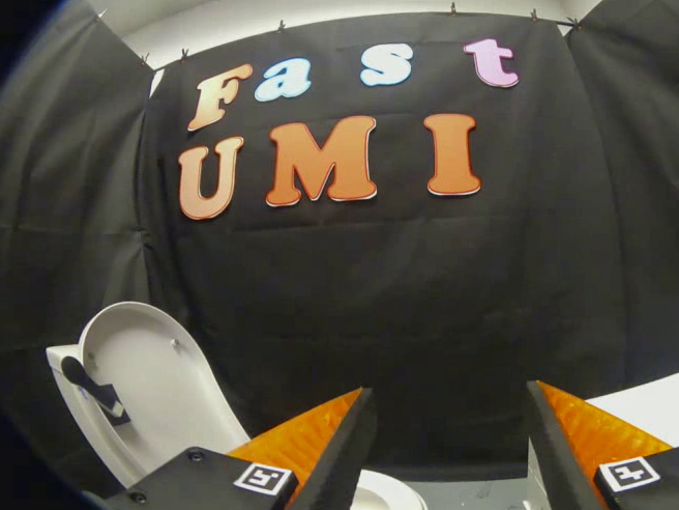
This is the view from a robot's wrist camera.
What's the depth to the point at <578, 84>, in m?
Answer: 0.893 m
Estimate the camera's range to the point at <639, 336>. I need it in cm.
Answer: 79.0 cm
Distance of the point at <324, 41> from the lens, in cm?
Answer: 126.0 cm
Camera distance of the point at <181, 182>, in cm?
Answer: 141.7 cm
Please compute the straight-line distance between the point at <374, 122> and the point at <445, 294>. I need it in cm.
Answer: 77.2 cm
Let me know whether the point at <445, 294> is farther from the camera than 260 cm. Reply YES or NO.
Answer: NO
